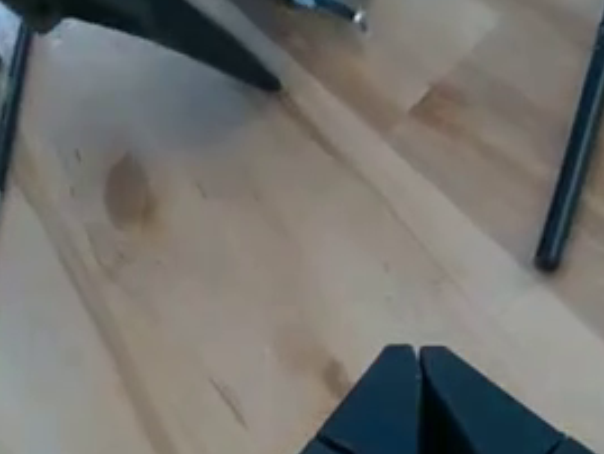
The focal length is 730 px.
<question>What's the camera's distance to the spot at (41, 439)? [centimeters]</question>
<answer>About 20.1 centimeters.</answer>
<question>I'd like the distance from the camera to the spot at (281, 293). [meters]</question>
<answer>About 0.180 meters.</answer>
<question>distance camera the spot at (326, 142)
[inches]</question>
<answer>About 7.7 inches.</answer>
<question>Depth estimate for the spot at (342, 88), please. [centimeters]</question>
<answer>About 20.2 centimeters.</answer>
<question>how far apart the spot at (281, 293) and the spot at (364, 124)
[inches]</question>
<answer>About 1.9 inches.</answer>
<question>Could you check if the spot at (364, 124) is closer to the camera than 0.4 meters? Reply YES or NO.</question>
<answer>YES.</answer>
